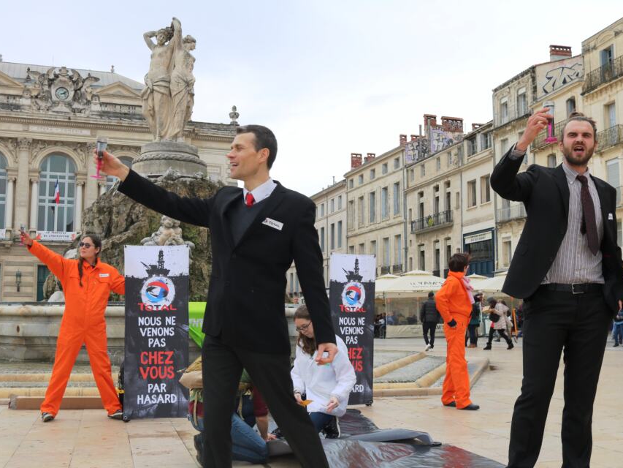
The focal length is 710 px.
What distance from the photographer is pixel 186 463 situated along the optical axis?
472 centimetres

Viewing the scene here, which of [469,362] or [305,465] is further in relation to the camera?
[469,362]

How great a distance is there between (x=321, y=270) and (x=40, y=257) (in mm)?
3715

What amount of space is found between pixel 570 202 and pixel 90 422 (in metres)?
4.62

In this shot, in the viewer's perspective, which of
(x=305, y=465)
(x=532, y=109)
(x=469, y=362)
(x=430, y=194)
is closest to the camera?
(x=305, y=465)

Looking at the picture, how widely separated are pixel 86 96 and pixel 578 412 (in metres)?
46.2

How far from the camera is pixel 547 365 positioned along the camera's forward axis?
3.65 metres

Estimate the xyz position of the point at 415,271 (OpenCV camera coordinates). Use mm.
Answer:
(4295, 1548, 29260)

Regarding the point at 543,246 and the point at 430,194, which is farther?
the point at 430,194

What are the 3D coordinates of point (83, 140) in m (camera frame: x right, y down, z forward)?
(-14.51, -5.98, 44.96)

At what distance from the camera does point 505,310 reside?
64.7 feet

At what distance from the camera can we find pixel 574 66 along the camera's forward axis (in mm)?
36375

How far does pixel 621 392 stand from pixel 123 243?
8634mm

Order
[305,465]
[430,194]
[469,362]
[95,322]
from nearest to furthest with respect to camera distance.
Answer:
[305,465] < [95,322] < [469,362] < [430,194]

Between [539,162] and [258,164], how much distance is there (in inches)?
1337

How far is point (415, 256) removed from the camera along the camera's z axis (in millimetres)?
46740

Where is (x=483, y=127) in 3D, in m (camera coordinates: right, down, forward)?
(9.57, -5.90, 39.56)

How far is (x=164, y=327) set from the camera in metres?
6.79

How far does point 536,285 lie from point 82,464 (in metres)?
3.07

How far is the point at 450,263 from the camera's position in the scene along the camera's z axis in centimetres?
772

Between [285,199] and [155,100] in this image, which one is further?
[155,100]

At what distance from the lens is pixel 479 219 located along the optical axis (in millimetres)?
39843

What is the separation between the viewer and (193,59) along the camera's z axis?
14.2 meters
